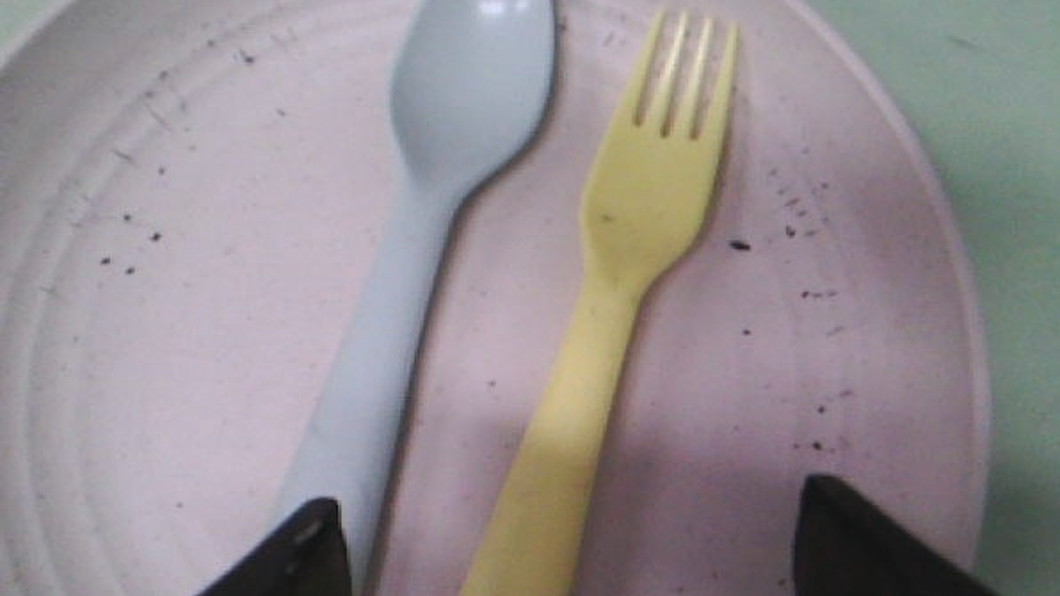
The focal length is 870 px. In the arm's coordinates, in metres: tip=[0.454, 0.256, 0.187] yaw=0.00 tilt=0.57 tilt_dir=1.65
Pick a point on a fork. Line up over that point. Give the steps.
Fork: pixel (605, 354)
Going straight down, the gripper lands at: (598, 537)
Offset right in the image: about 0.003 m
Offset up in the image: about 0.035 m
Image right, in the arm's axes = (cos(yaw), sin(yaw)) = (cos(0.00), sin(0.00)) = (1.000, 0.000)
Image up, in the arm's axes = (-sin(yaw), cos(yaw)) = (0.000, 1.000)
Move = offset right * image right + offset up * image up = 0.003 * (1.000, 0.000) + 0.035 * (0.000, 1.000) = (0.003, 0.035) m
Target = tip + move = (0.454, 0.256) + (0.003, 0.035) = (0.457, 0.291) m
Distance to move = sqrt(0.003^2 + 0.035^2) = 0.035 m
Lined up to begin with (within 0.02 m)? 0.035 >= 0.02, so no
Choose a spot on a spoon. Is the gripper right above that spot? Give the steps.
Spoon: pixel (418, 210)
Going straight down, the gripper lands at: (598, 537)
Offset right in the image: about -0.035 m
Offset up in the image: about 0.067 m
Image right, in the arm's axes = (cos(yaw), sin(yaw)) = (cos(0.00), sin(0.00)) = (1.000, 0.000)
Image up, in the arm's axes = (-sin(yaw), cos(yaw)) = (0.000, 1.000)
Move = offset right * image right + offset up * image up = -0.035 * (1.000, 0.000) + 0.067 * (0.000, 1.000) = (-0.035, 0.067) m
Target = tip + move = (0.454, 0.256) + (-0.035, 0.067) = (0.419, 0.323) m
Distance to move = sqrt((-0.035)^2 + 0.067^2) = 0.076 m
Lined up (within 0.02 m)? 0.076 >= 0.02, so no
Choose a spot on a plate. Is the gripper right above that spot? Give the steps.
Plate: pixel (180, 317)
Going straight down, the gripper lands at: (598, 537)
Offset right in the image: about -0.085 m
Offset up in the image: about 0.046 m
Image right, in the arm's axes = (cos(yaw), sin(yaw)) = (cos(0.00), sin(0.00)) = (1.000, 0.000)
Image up, in the arm's axes = (-sin(yaw), cos(yaw)) = (0.000, 1.000)
Move = offset right * image right + offset up * image up = -0.085 * (1.000, 0.000) + 0.046 * (0.000, 1.000) = (-0.085, 0.046) m
Target = tip + move = (0.454, 0.256) + (-0.085, 0.046) = (0.369, 0.302) m
Distance to move = sqrt((-0.085)^2 + 0.046^2) = 0.097 m
Lined up (within 0.02 m)? 0.097 >= 0.02, so no
